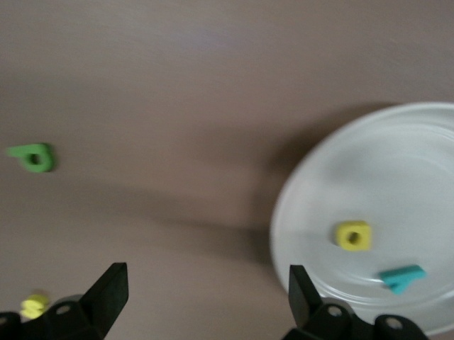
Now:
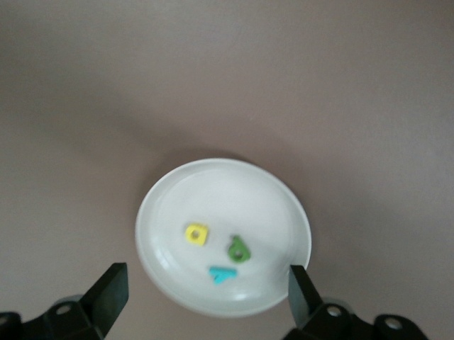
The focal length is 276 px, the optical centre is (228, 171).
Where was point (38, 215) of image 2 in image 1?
hidden
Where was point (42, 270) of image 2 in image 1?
out of view
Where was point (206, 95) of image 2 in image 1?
[317, 31]
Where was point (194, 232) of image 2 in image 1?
[349, 235]
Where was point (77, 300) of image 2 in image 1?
on the gripper
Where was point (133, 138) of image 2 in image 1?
[224, 136]
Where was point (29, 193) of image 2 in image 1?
[106, 259]
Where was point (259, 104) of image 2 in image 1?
[404, 11]
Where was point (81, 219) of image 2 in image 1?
[183, 269]
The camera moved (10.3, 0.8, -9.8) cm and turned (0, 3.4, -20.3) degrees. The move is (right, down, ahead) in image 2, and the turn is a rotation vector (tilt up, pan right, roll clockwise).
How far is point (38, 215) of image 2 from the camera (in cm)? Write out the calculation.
Match in image 1: hidden, so can't triangulate
Depth: about 36.3 cm
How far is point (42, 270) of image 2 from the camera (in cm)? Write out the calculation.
Match in image 1: out of view, so can't triangulate
Depth: about 38.9 cm
